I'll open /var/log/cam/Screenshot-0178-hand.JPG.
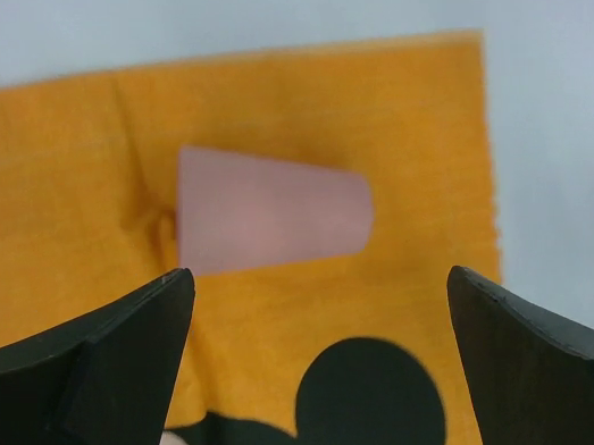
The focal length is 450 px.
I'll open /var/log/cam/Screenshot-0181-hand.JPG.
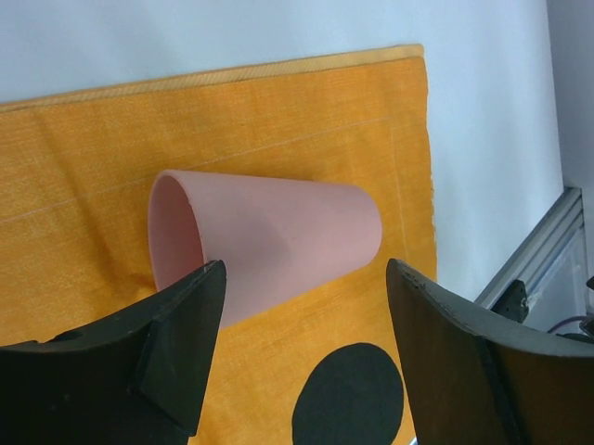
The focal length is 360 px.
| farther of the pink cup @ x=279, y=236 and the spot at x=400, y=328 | The pink cup @ x=279, y=236. |
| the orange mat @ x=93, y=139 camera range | 18.7 centimetres. |
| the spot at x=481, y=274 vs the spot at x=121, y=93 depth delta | 26.1 centimetres. |
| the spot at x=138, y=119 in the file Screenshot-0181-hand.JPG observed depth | 19.8 centimetres. |
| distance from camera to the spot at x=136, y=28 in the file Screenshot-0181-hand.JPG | 19.1 centimetres. |
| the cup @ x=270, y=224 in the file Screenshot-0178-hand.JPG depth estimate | 36.2 centimetres. |
